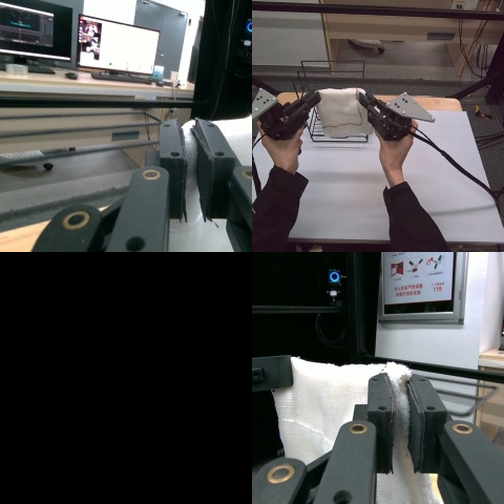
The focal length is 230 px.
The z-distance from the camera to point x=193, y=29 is 16.7 ft.
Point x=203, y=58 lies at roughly 4.5 ft from the camera.
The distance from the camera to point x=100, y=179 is 5.8 ft.
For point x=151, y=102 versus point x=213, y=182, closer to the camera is point x=213, y=182.
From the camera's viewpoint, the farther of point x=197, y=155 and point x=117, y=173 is point x=117, y=173.
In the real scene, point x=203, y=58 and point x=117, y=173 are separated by 3.6 ft, point to point.
